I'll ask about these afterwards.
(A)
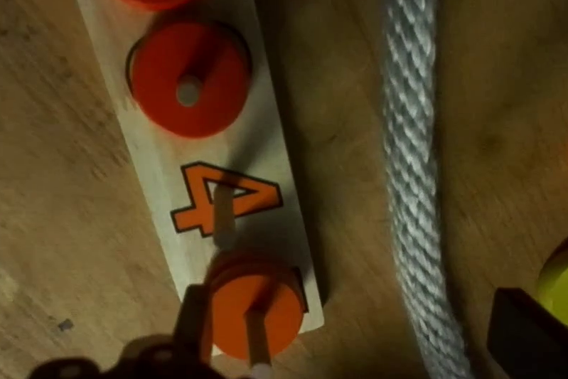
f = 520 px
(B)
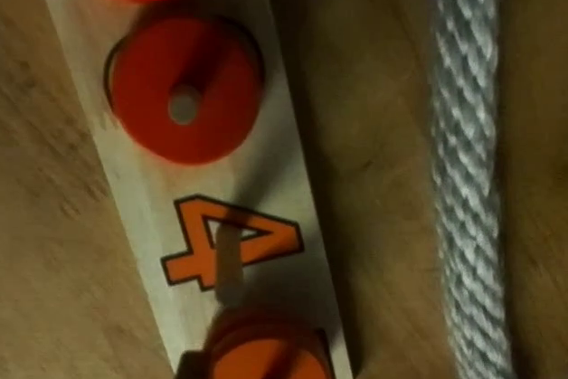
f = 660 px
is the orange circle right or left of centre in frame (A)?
Left.
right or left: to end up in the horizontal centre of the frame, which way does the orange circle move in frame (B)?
Right.
